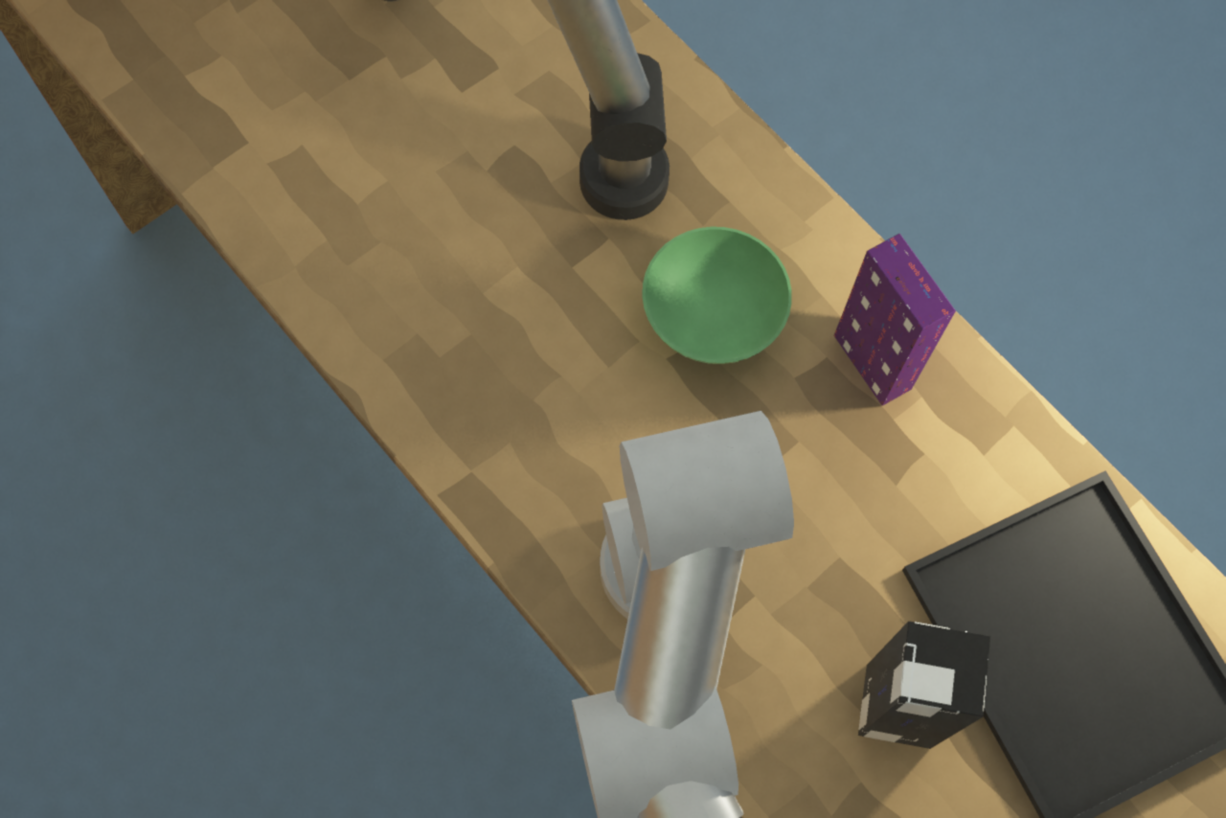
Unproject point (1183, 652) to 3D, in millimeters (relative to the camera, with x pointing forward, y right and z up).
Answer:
(1369, 534, -228)

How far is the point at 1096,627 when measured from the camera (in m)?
1.377

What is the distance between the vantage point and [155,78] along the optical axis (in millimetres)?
1576

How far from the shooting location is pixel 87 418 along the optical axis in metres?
2.224

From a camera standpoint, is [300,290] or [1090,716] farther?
[300,290]

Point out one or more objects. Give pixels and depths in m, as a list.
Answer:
- box [924, 685]: 1.164 m

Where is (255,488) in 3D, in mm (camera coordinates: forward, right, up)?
(2189, -535, -120)

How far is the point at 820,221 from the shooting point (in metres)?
1.526

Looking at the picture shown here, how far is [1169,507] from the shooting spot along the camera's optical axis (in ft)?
7.210

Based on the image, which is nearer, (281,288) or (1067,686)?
(1067,686)

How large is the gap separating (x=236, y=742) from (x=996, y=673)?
1.150m

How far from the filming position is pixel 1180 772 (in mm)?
1320

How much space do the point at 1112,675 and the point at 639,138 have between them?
0.669 m

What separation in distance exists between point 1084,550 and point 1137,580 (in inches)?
2.19

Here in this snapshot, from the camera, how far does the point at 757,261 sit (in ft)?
4.860

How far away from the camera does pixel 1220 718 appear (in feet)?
4.424

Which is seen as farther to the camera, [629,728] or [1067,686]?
[1067,686]

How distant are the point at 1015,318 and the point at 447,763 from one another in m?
1.105
